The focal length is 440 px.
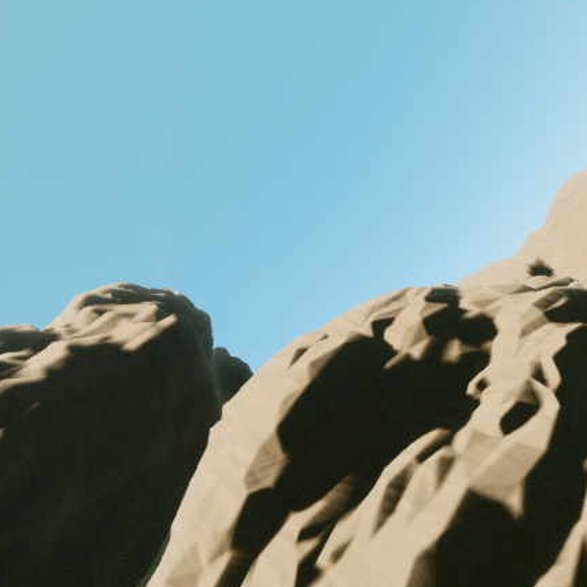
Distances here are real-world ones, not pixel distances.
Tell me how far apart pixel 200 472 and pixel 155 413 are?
37.8 ft

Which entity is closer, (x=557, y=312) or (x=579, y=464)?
(x=579, y=464)

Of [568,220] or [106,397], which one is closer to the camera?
[106,397]

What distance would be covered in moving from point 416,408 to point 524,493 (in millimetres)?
4181

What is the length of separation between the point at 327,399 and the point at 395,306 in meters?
5.83

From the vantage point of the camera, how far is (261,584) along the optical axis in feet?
35.1

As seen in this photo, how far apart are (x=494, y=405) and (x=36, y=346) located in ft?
105

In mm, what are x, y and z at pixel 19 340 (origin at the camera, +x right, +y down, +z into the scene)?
(-20145, 3432, 33870)

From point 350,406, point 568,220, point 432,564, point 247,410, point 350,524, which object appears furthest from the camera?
point 568,220

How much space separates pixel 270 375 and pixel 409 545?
7.69 meters

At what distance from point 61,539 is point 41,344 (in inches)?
594

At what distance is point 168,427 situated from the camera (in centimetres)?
2920

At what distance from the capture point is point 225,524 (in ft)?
38.3

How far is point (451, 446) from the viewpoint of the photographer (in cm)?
1203

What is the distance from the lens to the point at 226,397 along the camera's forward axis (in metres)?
52.8

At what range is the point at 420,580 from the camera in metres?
8.68

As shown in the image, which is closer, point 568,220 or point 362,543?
point 362,543

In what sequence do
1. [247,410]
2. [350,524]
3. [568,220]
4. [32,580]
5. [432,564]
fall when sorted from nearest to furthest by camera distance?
[432,564]
[350,524]
[247,410]
[32,580]
[568,220]

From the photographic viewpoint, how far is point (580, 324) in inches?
572

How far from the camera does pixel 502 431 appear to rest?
12.0 m

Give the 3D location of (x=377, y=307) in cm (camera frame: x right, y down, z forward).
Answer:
(352, 58, 1800)

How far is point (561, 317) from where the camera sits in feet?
49.1

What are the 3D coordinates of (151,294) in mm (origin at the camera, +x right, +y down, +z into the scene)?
(-14289, 1, 45488)
